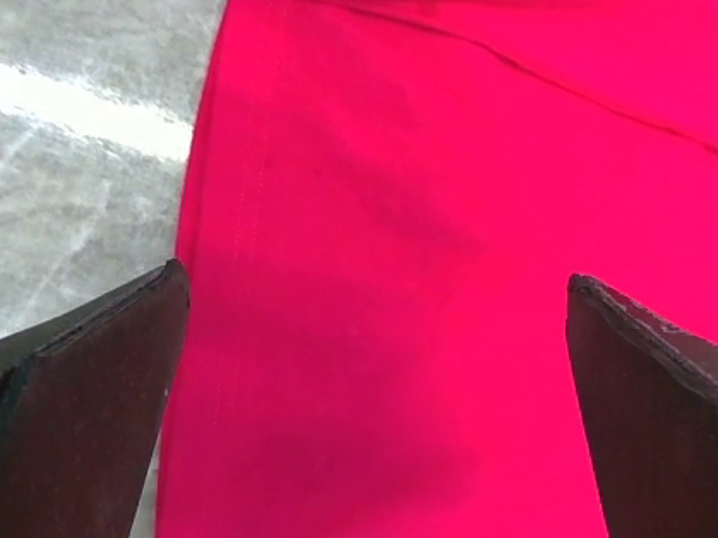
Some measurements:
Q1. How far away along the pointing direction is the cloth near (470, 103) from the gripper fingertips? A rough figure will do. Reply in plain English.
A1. The approach depth from the fingertips to the cloth near (470, 103) is about 13 cm.

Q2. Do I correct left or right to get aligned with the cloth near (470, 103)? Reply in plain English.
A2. Measured against the claw, the cloth near (470, 103) lies right.

